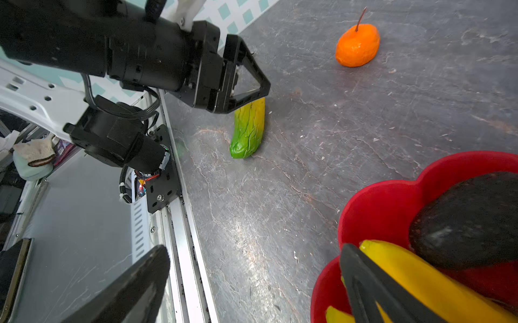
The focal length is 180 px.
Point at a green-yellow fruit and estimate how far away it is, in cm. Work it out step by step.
Pixel: (249, 116)
Edge pixels: (234, 125), (263, 130)
Size in the image = √((263 − 234)² + (130 − 125)²) = 29 px
Physical size ≈ 4.7 cm
Depth = focal length × physical size ÷ size in the image = 180 × 4.7 ÷ 29 = 29.2 cm
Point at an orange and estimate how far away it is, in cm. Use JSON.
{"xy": [358, 44], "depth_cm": 26.9}
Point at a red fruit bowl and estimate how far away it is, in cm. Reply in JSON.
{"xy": [380, 211], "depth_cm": 17.1}
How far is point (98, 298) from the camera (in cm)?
6.1
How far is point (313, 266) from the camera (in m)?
0.203
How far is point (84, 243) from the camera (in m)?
0.374
